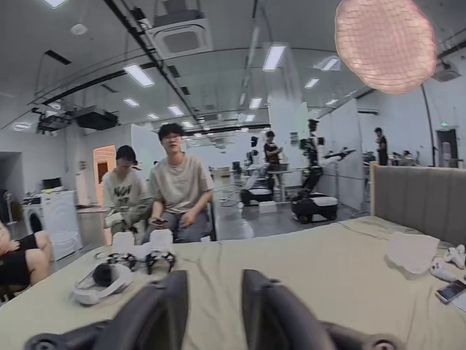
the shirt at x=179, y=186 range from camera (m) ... 1.616
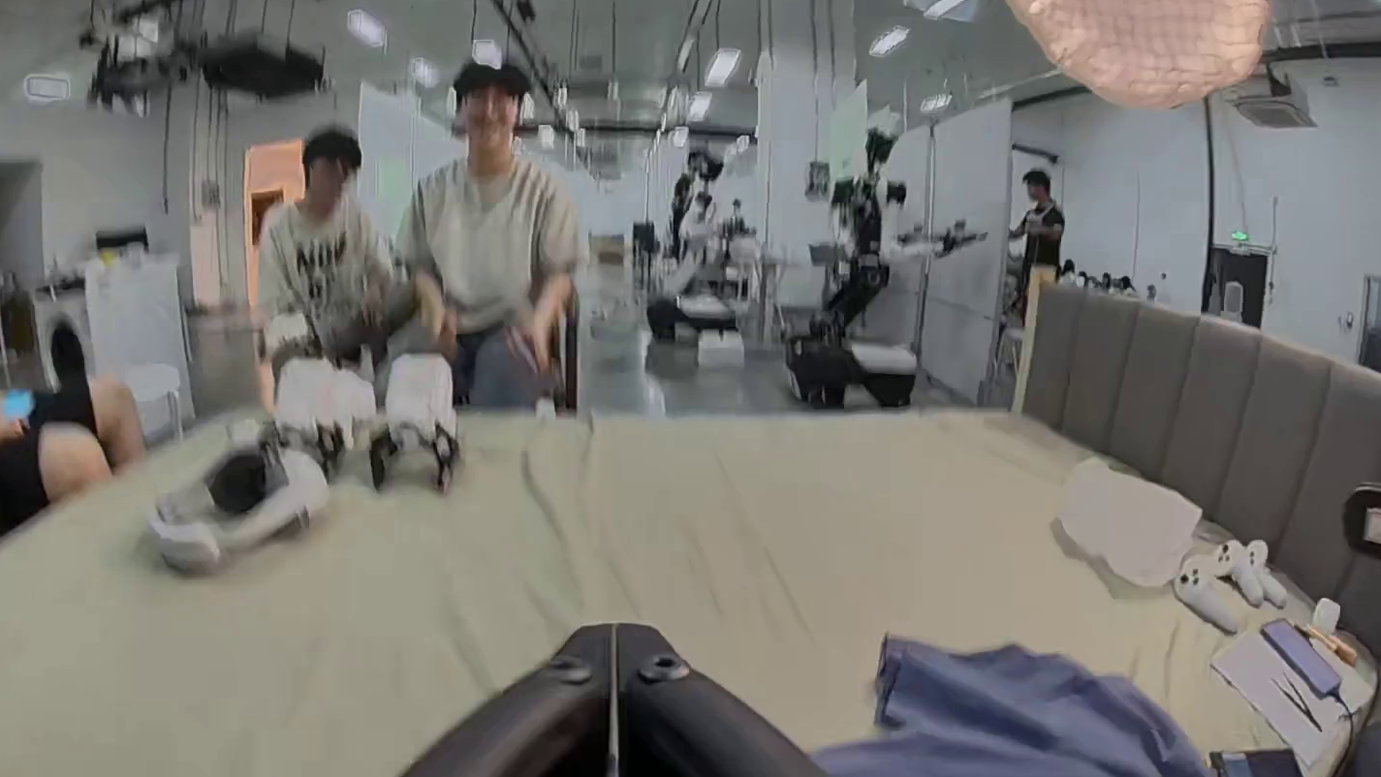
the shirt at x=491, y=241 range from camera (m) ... 1.489
